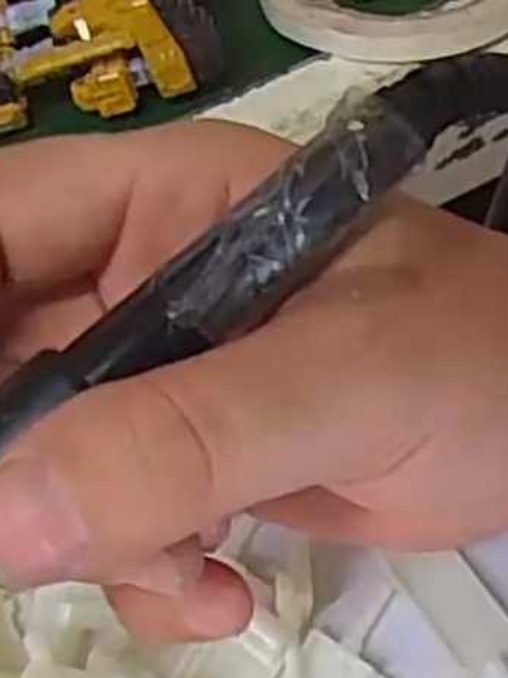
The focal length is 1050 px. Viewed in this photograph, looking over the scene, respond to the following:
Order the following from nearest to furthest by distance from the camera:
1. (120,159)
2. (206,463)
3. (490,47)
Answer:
(206,463) < (120,159) < (490,47)

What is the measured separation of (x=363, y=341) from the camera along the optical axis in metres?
0.14

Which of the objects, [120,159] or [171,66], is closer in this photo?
[120,159]

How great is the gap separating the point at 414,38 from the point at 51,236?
201 mm

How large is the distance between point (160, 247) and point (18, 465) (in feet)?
0.15

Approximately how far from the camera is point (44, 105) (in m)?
0.35

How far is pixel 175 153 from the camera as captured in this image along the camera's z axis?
6.51 inches

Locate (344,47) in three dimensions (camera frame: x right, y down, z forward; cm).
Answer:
(2.9, -9.5, 33.3)

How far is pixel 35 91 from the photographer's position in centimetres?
34.4

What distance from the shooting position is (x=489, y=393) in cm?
15.4

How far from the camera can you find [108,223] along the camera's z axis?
161 millimetres

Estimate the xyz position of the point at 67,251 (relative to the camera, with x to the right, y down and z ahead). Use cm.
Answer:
(-2.8, -1.3, 15.9)

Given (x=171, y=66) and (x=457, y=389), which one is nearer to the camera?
(x=457, y=389)

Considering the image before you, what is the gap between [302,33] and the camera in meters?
0.34

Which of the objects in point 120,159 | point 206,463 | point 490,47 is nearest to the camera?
point 206,463

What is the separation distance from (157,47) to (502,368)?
0.673 feet

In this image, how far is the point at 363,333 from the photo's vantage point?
0.15m

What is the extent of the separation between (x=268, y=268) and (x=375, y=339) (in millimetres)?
18

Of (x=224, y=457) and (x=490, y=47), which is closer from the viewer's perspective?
(x=224, y=457)

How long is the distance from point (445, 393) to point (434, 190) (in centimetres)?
21.0

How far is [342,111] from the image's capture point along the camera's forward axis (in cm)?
15.4

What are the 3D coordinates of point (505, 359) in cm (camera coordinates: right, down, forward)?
(3.8, 0.3, 15.8)

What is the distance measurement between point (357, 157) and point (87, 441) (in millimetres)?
57
